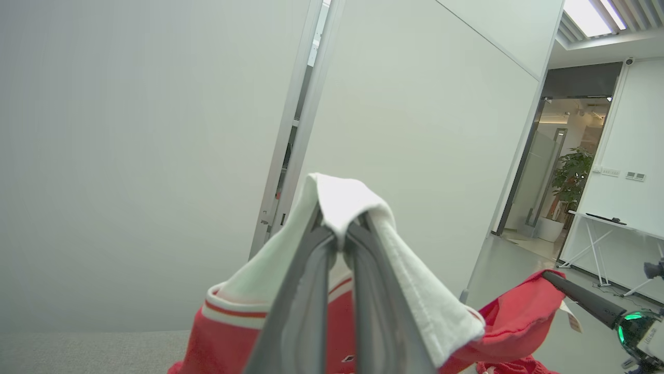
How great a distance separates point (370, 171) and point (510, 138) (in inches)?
28.60

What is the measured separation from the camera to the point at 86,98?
47.1 centimetres

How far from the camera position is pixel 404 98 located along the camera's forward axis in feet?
2.569

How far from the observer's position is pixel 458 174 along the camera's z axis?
3.175ft

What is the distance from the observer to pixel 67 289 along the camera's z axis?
0.519 m

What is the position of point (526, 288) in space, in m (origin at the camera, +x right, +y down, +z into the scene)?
(0.240, 0.137, 0.301)

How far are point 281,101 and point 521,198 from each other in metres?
4.437

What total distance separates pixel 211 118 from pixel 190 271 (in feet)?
1.267

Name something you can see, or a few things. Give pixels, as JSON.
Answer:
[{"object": "plant", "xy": [570, 177]}, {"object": "sleeve", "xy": [342, 199]}]

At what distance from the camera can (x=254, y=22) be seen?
565 millimetres

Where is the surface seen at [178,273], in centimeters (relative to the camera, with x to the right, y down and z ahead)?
(-38.1, 23.8, 61.5)

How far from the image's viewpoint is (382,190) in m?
0.823

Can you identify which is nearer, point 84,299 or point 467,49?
point 84,299

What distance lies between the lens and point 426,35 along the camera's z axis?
767mm

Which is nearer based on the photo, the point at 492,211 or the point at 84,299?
the point at 84,299

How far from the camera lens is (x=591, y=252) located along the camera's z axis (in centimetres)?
257.3

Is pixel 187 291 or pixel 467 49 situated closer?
pixel 187 291

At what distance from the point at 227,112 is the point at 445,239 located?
0.920 m
